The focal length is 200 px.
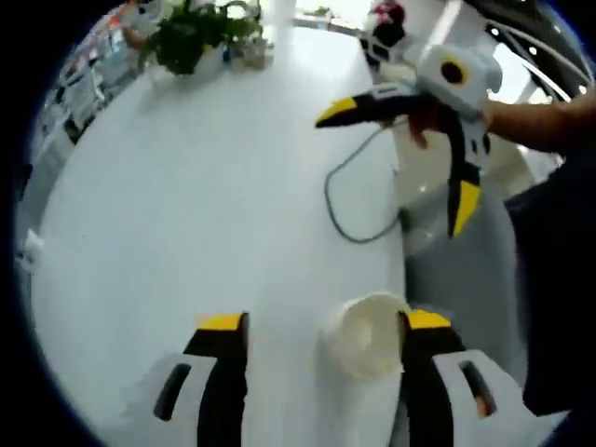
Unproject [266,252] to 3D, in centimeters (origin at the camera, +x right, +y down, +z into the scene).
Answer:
(-7.0, 3.3, 26.1)

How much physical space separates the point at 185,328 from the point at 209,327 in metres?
0.185

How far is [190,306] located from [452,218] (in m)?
0.310

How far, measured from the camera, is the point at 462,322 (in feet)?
0.645

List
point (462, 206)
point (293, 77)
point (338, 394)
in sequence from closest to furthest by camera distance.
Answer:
1. point (462, 206)
2. point (338, 394)
3. point (293, 77)

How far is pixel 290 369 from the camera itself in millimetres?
202

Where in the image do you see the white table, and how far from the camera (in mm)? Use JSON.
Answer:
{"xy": [204, 186], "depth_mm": 282}

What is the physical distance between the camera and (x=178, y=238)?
24.1 centimetres

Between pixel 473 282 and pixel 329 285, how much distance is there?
0.674ft

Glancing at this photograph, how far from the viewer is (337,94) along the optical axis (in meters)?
0.465

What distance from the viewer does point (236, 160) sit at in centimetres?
31.3

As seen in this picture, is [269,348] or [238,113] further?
[238,113]

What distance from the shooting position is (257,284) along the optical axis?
0.241 m

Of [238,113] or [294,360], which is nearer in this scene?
[294,360]

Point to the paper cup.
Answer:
(366, 332)

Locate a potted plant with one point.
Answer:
(190, 37)

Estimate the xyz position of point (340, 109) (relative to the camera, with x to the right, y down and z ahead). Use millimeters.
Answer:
(22, -122, 176)

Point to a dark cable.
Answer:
(327, 195)

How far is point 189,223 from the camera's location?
254 mm

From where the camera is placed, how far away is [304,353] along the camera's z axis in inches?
8.43

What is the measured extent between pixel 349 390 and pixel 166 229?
35.4cm
